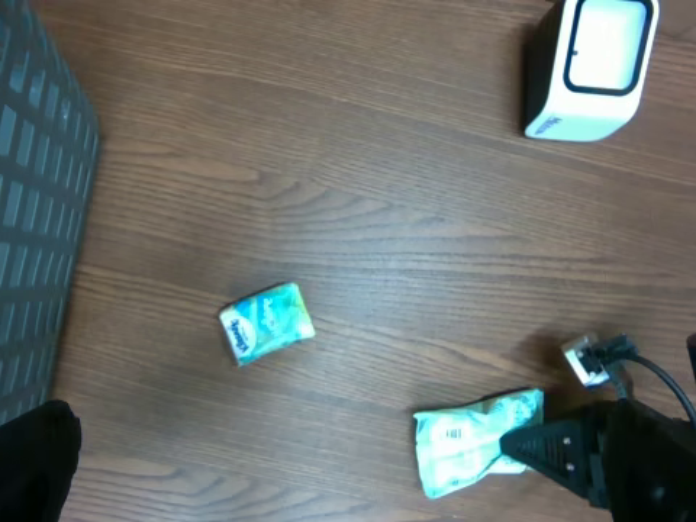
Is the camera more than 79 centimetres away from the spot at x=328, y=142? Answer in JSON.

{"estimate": false}

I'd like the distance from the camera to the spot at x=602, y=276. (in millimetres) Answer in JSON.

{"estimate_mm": 493}

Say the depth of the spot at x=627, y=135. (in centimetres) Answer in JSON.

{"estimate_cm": 50.7}

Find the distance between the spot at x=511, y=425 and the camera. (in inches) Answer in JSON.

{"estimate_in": 17.6}

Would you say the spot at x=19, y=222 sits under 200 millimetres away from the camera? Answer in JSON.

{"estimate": false}

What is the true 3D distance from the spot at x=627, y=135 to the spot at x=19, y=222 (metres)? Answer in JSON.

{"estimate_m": 0.557}

